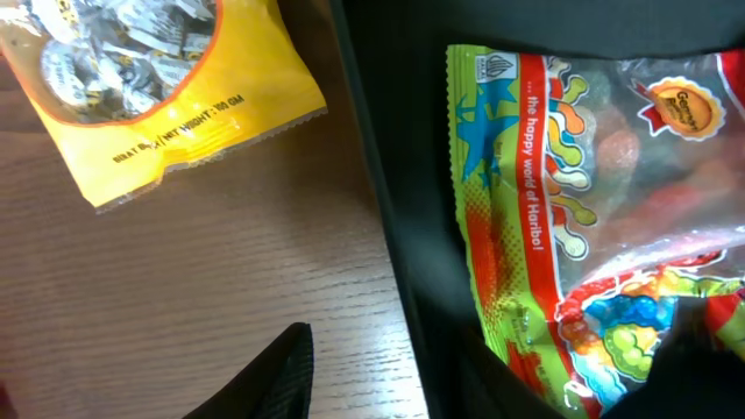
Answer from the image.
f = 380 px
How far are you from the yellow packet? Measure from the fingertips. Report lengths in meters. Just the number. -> 0.101
